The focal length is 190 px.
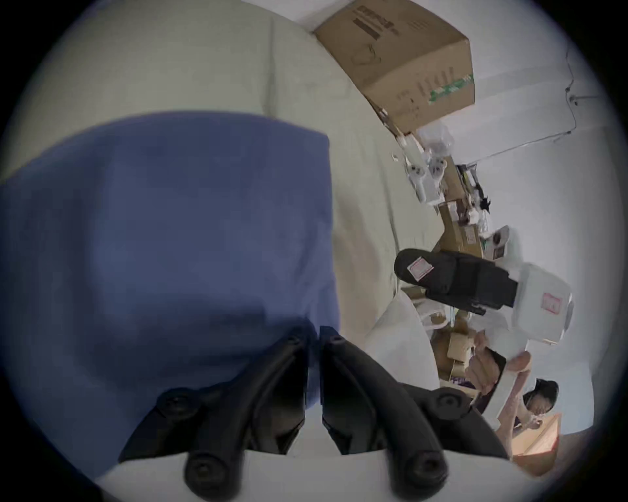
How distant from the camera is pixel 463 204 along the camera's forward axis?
1223 mm

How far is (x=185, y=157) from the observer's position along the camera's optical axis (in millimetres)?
93

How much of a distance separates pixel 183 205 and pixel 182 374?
9.7 centimetres

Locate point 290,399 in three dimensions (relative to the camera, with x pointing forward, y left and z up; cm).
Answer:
(6.9, 1.1, -6.9)

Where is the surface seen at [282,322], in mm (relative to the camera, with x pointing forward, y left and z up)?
(120, 22, -48)

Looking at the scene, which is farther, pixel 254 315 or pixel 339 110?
pixel 339 110

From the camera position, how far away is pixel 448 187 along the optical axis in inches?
47.18

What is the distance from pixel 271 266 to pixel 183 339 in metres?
0.074

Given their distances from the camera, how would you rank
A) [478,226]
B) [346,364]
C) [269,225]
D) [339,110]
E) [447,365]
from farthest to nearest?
1. [447,365]
2. [478,226]
3. [339,110]
4. [269,225]
5. [346,364]

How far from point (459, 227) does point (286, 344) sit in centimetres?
160.3

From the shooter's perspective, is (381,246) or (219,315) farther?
(381,246)

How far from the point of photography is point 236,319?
10.2cm

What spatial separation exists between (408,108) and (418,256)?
0.846 metres

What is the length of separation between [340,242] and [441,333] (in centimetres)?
232.7

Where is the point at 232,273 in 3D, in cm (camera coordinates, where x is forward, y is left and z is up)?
(10.6, 5.0, -1.3)

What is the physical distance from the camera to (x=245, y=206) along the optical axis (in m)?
0.119

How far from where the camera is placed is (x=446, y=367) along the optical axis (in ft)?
4.299

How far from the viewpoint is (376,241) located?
0.232 meters

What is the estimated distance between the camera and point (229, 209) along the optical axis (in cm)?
11.1

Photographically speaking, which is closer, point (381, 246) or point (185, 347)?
point (185, 347)

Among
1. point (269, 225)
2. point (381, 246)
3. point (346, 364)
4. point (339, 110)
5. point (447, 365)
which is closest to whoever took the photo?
point (346, 364)

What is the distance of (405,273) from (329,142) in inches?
7.16

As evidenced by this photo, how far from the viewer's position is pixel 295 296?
5.27 inches
